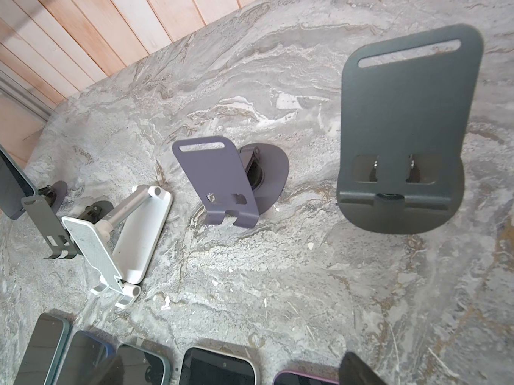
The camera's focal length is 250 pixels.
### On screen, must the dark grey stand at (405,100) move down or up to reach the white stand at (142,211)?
Down

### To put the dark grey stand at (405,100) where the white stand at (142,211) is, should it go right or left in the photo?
Left

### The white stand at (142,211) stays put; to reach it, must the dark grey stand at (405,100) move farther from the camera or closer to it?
Farther

